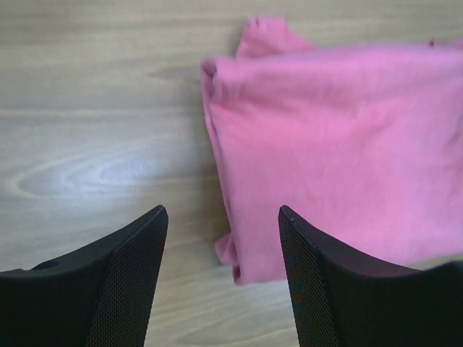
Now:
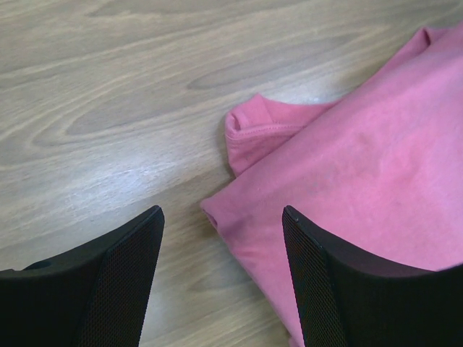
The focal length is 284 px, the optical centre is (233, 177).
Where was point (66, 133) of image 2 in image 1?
[102, 175]
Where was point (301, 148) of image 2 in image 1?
hidden
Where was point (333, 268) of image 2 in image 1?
on the gripper
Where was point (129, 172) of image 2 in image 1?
hidden
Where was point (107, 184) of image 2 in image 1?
hidden
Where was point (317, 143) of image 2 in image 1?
hidden
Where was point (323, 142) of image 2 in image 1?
hidden
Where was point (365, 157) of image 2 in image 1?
hidden
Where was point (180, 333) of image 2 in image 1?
out of view
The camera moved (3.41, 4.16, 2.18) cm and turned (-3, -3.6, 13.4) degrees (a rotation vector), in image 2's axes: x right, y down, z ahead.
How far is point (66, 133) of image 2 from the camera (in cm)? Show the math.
Same point in image 1: (102, 175)
Lens distortion: small
Without the rotation = (102, 175) rotated by (3, 3.6, -13.4) degrees = (124, 188)
Shift in x = 124 - 66 = 58 px
Pixels from centre = 124 - 233 = -109 px
Depth = (focal length * move right - pixels from centre * move ahead) / shift = (284 * 3.41 - (-109) * 2.18) / 58 = (968.44 - (-237.62)) / 58 = 1206.06 / 58 = 20.8 cm
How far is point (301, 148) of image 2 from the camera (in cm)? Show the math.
Same point in image 1: hidden, so can't triangulate
Estimated depth ≈ 20.9 cm
